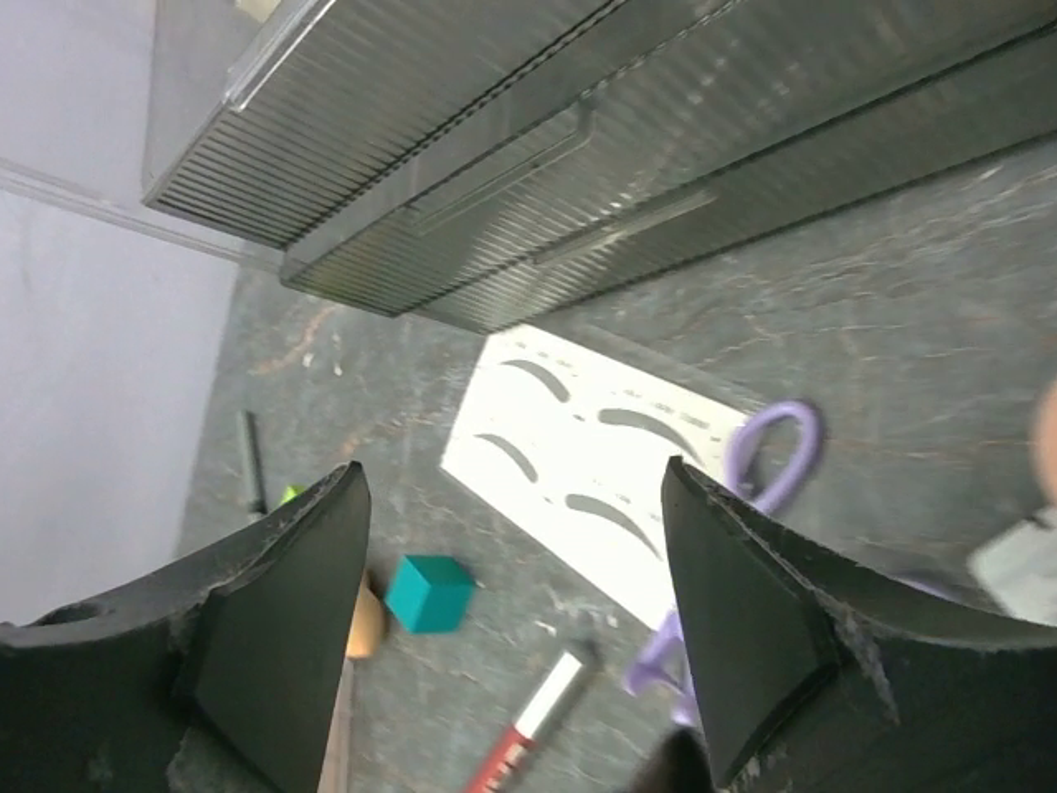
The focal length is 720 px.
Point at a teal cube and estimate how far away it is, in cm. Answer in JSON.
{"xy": [430, 590], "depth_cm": 30.3}
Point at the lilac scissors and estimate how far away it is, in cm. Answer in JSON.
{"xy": [663, 653], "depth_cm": 23.9}
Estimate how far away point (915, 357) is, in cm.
19.9
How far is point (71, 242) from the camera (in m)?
0.618
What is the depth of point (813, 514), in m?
0.212
